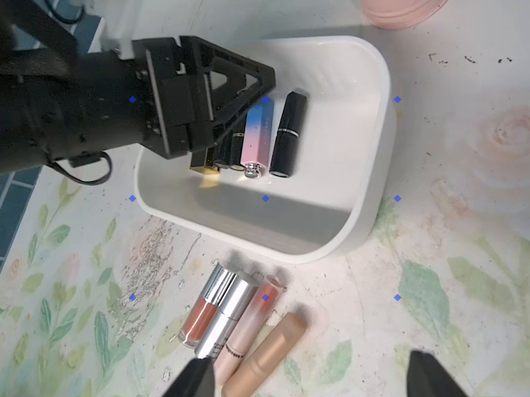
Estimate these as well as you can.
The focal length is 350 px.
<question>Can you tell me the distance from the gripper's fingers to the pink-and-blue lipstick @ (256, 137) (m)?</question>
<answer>0.269 m</answer>
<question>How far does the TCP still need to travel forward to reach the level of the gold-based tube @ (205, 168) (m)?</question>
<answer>0.277 m</answer>
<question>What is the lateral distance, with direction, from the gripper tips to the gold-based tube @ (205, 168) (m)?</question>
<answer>left 0.106 m</answer>
